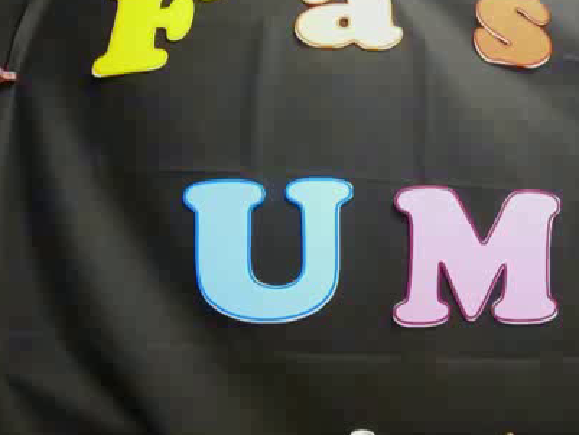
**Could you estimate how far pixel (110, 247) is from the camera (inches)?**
36 in

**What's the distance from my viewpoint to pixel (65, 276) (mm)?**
902 mm

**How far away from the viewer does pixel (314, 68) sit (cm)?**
95 cm

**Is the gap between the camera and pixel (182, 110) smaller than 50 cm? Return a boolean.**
false

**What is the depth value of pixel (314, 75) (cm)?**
95 cm

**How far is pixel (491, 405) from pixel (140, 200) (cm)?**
87 cm

